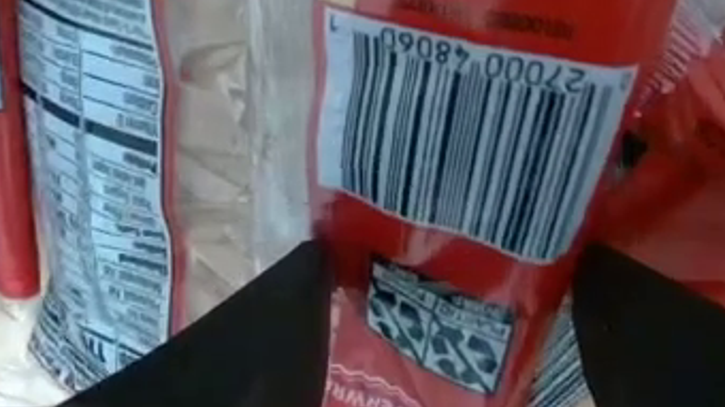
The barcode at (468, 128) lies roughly 3.2 centimetres from the fingertips.
